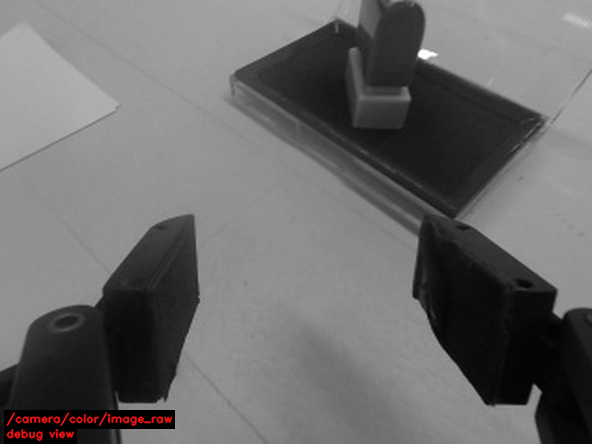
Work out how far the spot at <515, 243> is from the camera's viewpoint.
6.8 inches.

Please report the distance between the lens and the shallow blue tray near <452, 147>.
7.3 inches.

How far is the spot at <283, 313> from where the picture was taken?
5.9 inches.

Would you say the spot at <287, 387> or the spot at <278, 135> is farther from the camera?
The spot at <278, 135>.

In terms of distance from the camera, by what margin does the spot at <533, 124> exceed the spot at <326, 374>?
2.2 inches.

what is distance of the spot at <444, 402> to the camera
5.3 inches.

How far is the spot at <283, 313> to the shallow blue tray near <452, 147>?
4.2 inches.

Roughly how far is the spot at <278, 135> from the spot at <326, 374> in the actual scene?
4.7 inches.

